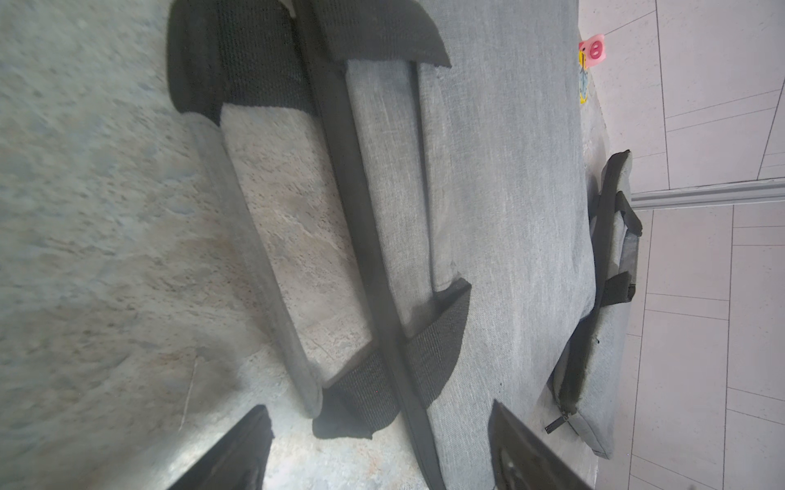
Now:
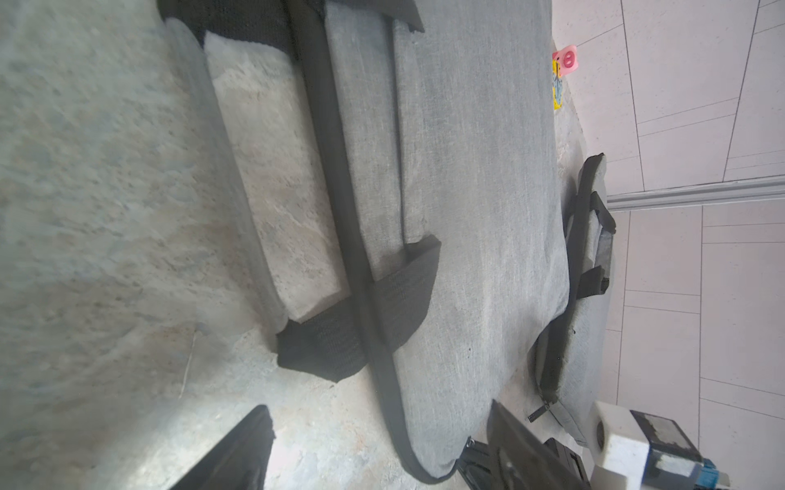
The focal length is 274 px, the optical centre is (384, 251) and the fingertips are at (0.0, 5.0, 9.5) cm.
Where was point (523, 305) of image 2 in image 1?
[550, 322]
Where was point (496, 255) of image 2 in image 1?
[525, 281]
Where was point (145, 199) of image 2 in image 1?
[140, 213]
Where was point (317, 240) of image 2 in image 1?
[329, 252]
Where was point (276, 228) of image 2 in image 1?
[285, 240]
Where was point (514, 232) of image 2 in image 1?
[542, 252]
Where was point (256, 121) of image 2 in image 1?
[263, 122]
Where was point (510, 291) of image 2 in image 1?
[538, 313]
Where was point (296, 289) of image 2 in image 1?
[307, 305]
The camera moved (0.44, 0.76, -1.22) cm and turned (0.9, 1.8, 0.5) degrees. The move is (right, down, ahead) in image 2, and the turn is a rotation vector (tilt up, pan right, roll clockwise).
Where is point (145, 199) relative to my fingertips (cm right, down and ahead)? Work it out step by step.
In image 1: (140, 213)
Lens distortion: small
Without the rotation = (140, 213) rotated by (-0.9, -1.8, -0.5) degrees = (124, 219)
Shift in x = 124 - 145 = -21 px
Pixels from centre = 124 - 384 = -260 px
Depth = (focal length * move right - pixels from centre * move ahead) / shift = (274 * 0.44 - (-260) * (-1.22)) / (-21) = (120.56 - 317.2) / (-21) = -196.64 / (-21) = 9.4 cm
Right of the camera = (x - centre x) * depth / focal length = (145 - 384) * 9.4 / 274 = -8.2 cm
Down from the camera = (y - centre y) * depth / focal length = (199 - 251) * 9.4 / 274 = -1.8 cm
Offset = (right, down, depth) - fingertips = (-8.2, -1.8, 9.4) - (0.0, 5.0, 9.5) = (-8.2, -6.8, -0.1) cm
Between the fingers? no
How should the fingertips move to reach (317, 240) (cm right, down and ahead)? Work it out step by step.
In image 1: (329, 252)
Lens distortion: small
Without the rotation = (329, 252) rotated by (-0.9, -1.8, -0.5) degrees = (320, 257)
Shift in y = 257 - 240 = 17 px
Pixels from centre = 257 - 251 = 6 px
Depth = (focal length * move down - pixels from centre * move ahead) / shift = (274 * 0.76 - 6 * (-1.22)) / 17 = (208.24 - (-7.32)) / 17 = 215.56 / 17 = 12.7 cm
Right of the camera = (x - centre x) * depth / focal length = (317 - 384) * 12.7 / 274 = -3.1 cm
Down from the camera = (y - centre y) * depth / focal length = (240 - 251) * 12.7 / 274 = -0.5 cm
Offset = (right, down, depth) - fingertips = (-3.1, -0.5, 12.7) - (0.0, 5.0, 9.5) = (-3.1, -5.5, 3.2) cm
Between the fingers? no
